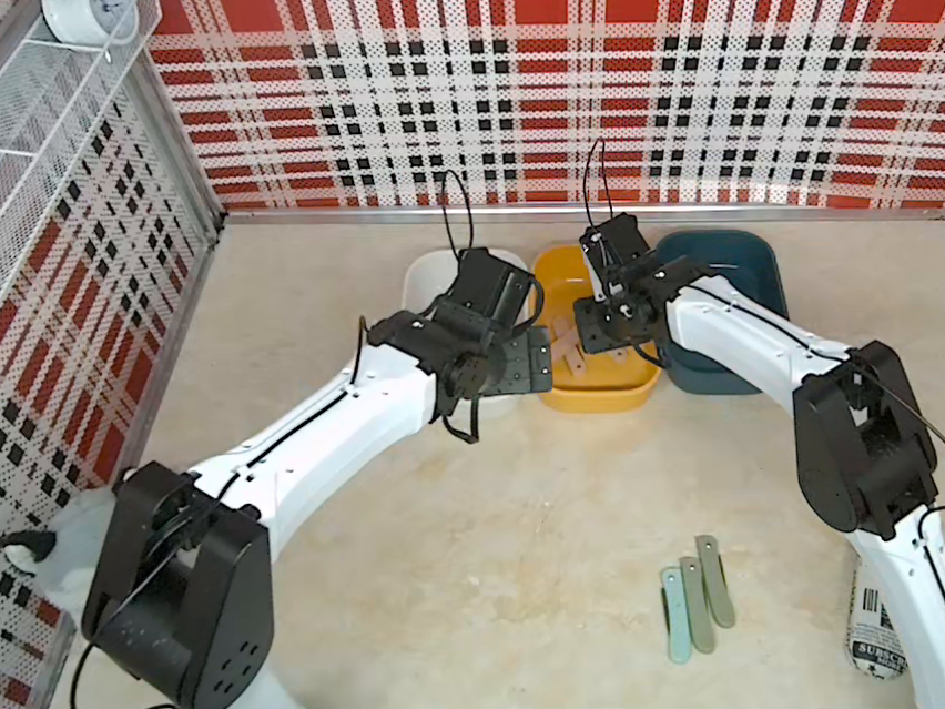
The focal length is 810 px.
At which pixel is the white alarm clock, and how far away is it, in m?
(83, 3), 0.810 m
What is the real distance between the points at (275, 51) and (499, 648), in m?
0.784
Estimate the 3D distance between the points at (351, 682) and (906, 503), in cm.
56.9
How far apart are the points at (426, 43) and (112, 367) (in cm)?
57.5
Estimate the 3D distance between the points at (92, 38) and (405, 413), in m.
0.555
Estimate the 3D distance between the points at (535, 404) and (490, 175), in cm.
40.5
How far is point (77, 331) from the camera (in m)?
0.953
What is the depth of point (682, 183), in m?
1.273
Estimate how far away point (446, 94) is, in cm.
112.9
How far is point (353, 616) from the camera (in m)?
0.855
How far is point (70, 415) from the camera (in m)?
0.936
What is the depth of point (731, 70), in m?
1.113
